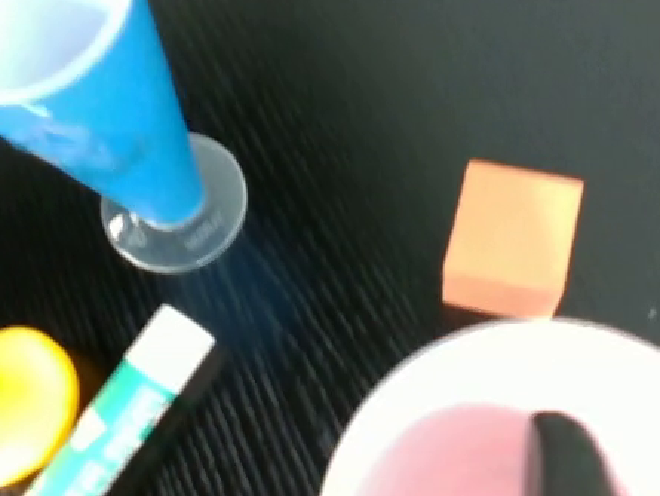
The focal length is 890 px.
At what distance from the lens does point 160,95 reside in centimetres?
23.3

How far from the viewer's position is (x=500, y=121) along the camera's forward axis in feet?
1.03

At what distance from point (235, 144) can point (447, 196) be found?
3.07 inches

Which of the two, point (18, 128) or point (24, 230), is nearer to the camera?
point (18, 128)

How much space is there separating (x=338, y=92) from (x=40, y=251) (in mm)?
119

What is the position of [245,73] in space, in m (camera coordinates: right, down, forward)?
(-0.031, -0.064, 0.329)

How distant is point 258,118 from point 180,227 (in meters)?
0.05

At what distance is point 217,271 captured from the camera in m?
0.31

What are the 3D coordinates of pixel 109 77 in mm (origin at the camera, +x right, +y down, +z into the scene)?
(-49, -38, 200)

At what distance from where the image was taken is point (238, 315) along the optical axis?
11.90 inches

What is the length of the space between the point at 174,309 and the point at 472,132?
0.391 ft

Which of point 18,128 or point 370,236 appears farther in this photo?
point 370,236

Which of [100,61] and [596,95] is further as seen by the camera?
[596,95]

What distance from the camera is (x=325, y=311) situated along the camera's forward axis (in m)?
0.30

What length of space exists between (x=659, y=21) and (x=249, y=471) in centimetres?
21.1

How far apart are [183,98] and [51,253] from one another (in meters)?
0.07

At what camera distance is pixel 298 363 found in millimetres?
296

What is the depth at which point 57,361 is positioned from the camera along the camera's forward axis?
11.08 inches

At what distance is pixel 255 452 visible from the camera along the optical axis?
288 mm

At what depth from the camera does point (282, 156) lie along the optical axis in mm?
318

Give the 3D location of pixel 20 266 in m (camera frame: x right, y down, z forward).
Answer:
(-0.107, 0.006, 0.315)
